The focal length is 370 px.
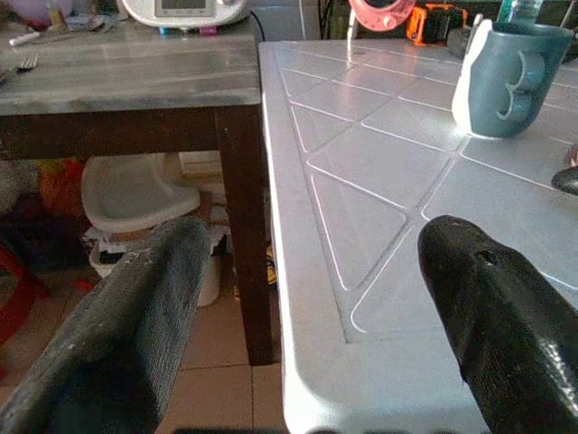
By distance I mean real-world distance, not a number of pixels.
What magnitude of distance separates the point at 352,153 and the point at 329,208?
0.091 m

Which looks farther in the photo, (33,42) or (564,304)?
(33,42)

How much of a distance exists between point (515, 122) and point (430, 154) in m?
0.084

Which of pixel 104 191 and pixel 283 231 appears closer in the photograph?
pixel 283 231

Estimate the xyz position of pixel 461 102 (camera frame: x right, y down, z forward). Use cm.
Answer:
(16.1, -10.9, 35.1)

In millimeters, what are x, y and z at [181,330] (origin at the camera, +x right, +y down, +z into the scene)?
(-25, 26, 82)

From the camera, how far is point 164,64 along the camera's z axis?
574 millimetres

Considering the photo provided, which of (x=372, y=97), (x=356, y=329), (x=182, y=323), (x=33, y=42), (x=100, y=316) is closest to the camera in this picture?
(x=100, y=316)

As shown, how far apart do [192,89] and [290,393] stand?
416 mm

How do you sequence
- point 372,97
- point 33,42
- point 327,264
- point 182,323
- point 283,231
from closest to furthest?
point 182,323, point 327,264, point 283,231, point 372,97, point 33,42

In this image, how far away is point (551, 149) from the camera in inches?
13.19

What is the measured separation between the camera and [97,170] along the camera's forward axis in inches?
42.33

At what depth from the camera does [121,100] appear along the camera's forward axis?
45.8 centimetres

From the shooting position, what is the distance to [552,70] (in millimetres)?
298

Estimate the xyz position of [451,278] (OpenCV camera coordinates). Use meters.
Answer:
(0.036, 0.014, 0.084)

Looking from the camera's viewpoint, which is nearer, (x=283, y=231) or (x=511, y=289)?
(x=511, y=289)

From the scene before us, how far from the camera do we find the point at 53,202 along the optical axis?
1050 mm

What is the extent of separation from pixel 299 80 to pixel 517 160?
307 mm

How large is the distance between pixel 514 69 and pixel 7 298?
1.277 m

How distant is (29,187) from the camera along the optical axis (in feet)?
3.568

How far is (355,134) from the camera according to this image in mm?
364

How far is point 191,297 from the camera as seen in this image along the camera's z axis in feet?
0.294

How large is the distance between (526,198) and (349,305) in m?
0.175
